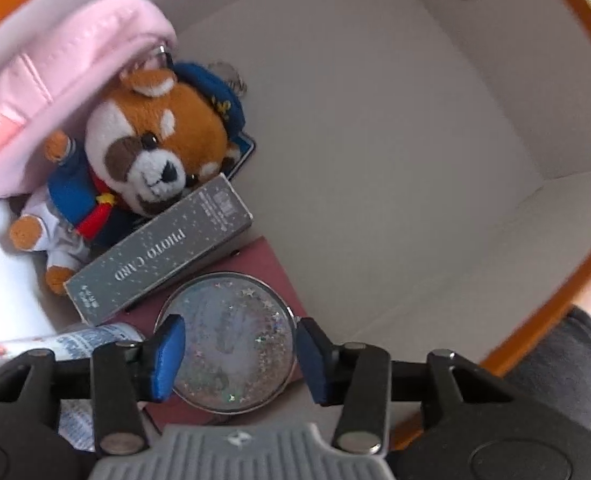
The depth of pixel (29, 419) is 5 cm.
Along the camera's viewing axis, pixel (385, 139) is 22 cm out.
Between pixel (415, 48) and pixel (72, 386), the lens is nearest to pixel (72, 386).
